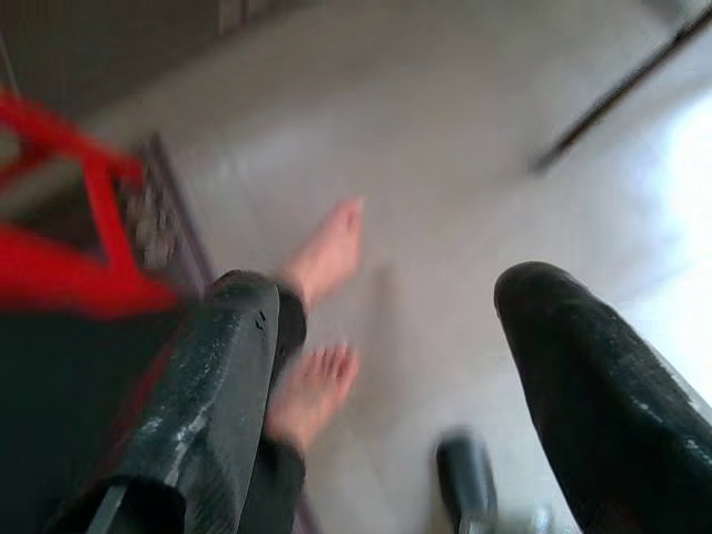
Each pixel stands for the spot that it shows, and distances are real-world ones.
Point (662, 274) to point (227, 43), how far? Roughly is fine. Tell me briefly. About 87 centimeters.
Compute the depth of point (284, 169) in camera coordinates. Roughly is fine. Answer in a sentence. It's roughly 83 centimeters from the lens.
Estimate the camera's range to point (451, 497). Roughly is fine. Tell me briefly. Somewhere near 61 centimeters.
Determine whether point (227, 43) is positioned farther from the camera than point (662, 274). Yes
